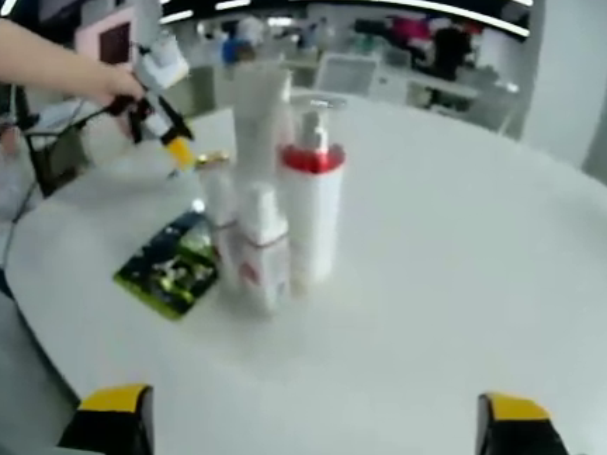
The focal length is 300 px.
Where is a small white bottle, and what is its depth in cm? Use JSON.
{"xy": [262, 222], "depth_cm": 18.9}
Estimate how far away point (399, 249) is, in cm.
32.3
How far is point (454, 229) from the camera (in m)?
0.357
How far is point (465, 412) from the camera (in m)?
0.180
